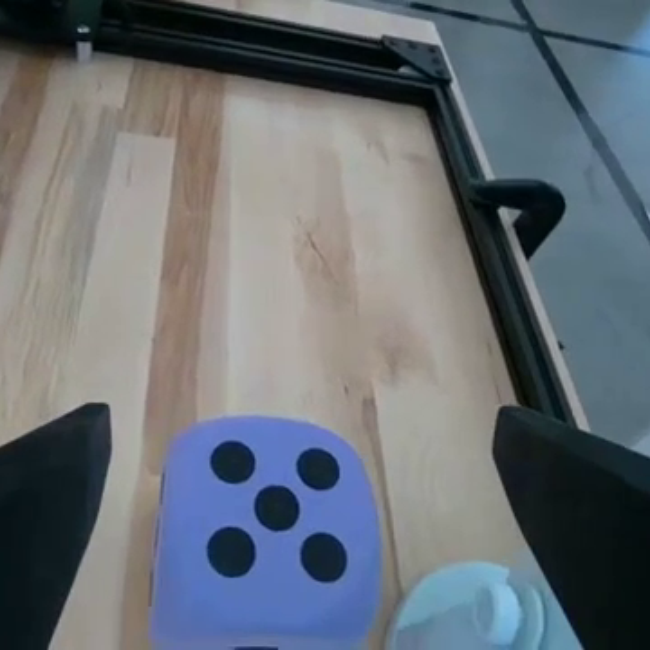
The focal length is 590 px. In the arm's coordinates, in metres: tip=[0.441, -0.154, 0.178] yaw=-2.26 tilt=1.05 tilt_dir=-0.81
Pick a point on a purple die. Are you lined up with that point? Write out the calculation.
Purple die: pixel (277, 531)
Going straight down, the gripper lands at: (215, 586)
Gap right in the picture ≈ 0.021 m
Gap up in the picture ≈ 0.020 m
Picture right, in the arm's axes = (cos(yaw), sin(yaw)) = (cos(-2.26), sin(-2.26)) = (-0.636, -0.772)
Picture up, in the arm's axes = (-sin(yaw), cos(yaw)) = (0.772, -0.636)
Move = gap right × picture right + gap up × picture up = 0.021 × (-0.636, -0.772) + 0.020 × (0.772, -0.636) = (0.002, -0.029) m
Target = tip + move = (0.441, -0.154) + (0.002, -0.029) = (0.443, -0.183) m
Distance to move = √(0.002² + (-0.029)²) = 0.029 m
Lined up (within 0.02 m)? 0.029 ≥ 0.02, so no
